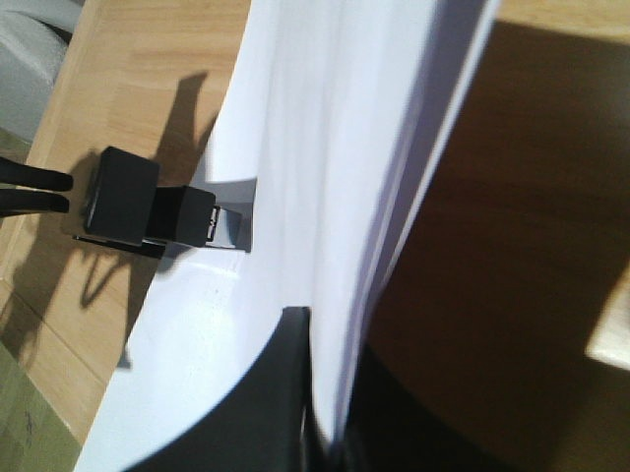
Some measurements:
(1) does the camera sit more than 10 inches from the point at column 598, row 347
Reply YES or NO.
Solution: NO
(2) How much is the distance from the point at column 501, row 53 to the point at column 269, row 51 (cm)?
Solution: 14.2
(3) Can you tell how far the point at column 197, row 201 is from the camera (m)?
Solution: 0.204
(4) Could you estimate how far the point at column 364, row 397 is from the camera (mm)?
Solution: 77
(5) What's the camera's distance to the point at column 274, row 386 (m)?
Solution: 0.080
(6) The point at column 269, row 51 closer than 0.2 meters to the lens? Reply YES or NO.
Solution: NO
